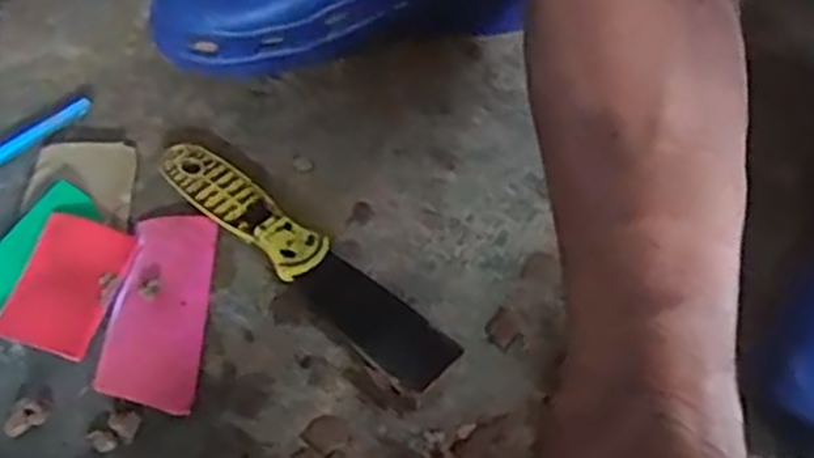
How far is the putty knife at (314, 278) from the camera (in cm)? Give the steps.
Edge pixels: (164, 150), (441, 374)
Physical size parallel to the image plane ≈ 18.1 cm
Size in the image = √((441 − 164)² + (374 − 150)²) = 356 px
Focal length ≈ 860 px
Depth = focal length × physical size ÷ size in the image = 860 × 18.1 ÷ 356 = 43.7 cm
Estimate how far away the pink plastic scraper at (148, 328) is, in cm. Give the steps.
Edge pixels: (190, 215), (141, 404)
Physical size parallel to the image plane ≈ 9.5 cm
Size in the image = √((190 − 141)² + (404 − 215)²) = 195 px
Depth = focal length × physical size ÷ size in the image = 860 × 9.5 ÷ 195 = 41.9 cm
